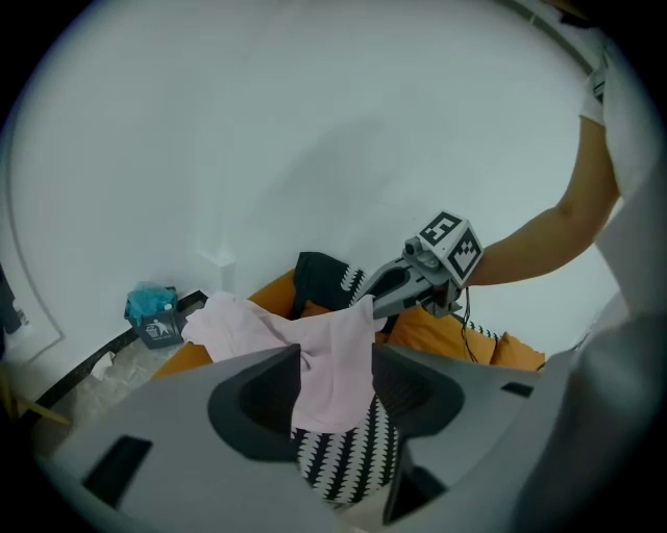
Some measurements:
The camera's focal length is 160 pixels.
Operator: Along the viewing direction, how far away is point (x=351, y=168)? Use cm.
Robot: The depth is 55.6cm.
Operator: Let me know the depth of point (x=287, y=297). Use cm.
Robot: That's 59.9cm.
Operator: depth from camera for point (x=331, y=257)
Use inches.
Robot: Point (x=331, y=257) sits about 27.4in away.
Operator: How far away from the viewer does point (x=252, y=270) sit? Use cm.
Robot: Maybe 86.4cm.
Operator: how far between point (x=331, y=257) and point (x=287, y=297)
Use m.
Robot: My estimate is 0.257m.
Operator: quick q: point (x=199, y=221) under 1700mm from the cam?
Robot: yes
